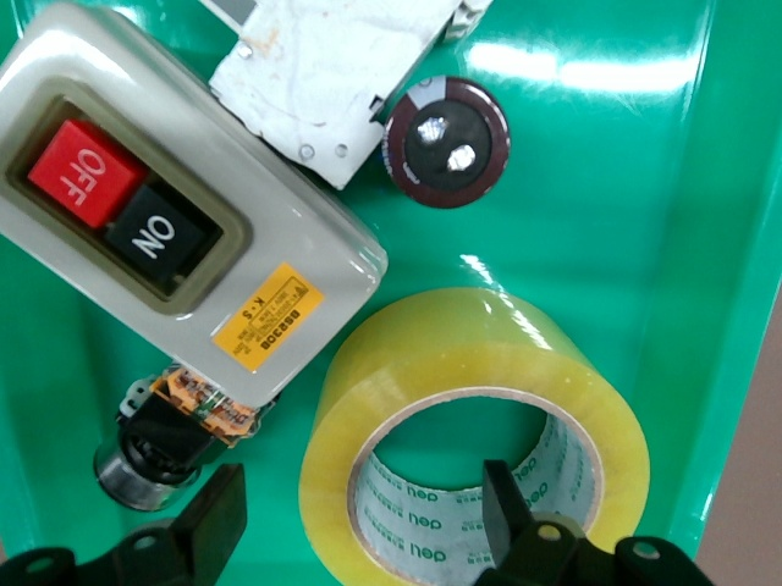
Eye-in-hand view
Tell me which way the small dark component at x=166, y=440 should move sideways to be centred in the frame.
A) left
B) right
B
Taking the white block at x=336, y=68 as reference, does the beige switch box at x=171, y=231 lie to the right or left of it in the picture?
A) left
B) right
A
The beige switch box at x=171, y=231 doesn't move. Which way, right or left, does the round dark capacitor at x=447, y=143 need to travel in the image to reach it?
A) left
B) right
A
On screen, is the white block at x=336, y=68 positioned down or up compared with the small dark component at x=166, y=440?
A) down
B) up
B
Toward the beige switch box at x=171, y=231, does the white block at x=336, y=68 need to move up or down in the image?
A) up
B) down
B
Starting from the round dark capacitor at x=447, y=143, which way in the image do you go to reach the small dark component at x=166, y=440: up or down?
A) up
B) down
B
